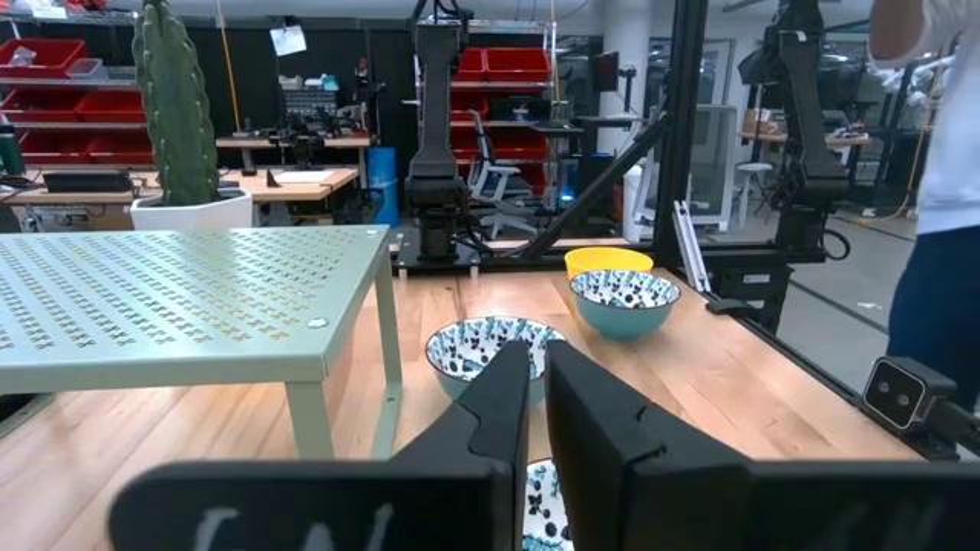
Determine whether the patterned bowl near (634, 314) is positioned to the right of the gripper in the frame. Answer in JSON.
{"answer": true}
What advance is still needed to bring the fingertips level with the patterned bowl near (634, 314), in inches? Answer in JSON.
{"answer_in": 14.0}
